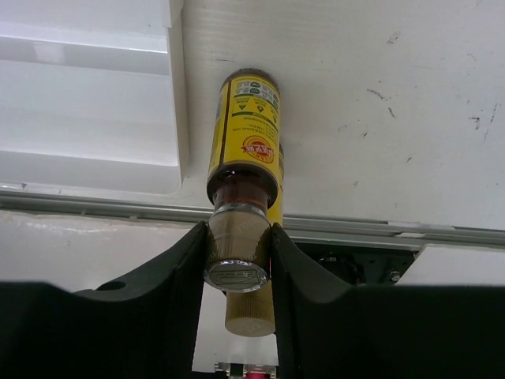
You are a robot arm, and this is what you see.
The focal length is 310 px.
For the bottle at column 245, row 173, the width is 36 mm.
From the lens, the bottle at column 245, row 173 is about 156 mm away.
